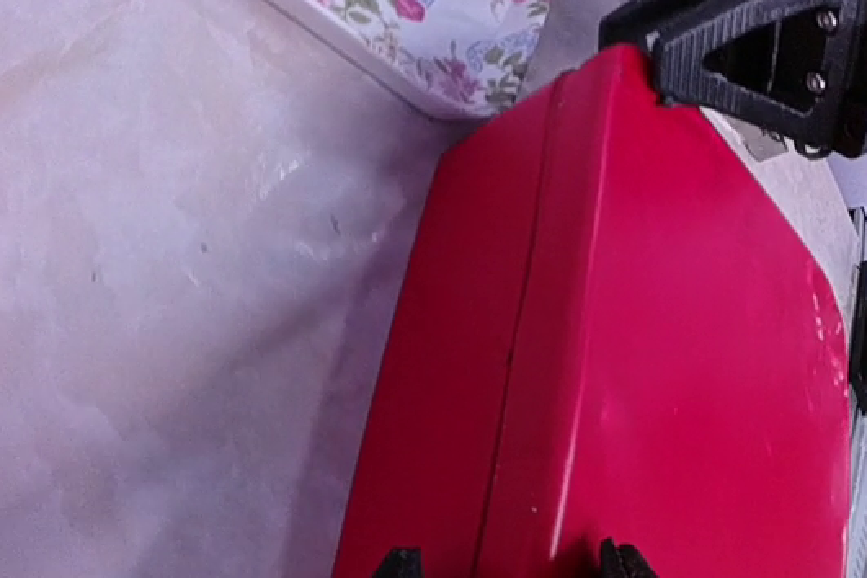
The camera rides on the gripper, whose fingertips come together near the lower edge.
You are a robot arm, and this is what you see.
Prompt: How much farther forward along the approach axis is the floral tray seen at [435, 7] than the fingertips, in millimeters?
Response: 157 mm

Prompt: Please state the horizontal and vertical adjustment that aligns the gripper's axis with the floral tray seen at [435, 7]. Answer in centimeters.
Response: left: 2.6 cm / up: 9.3 cm

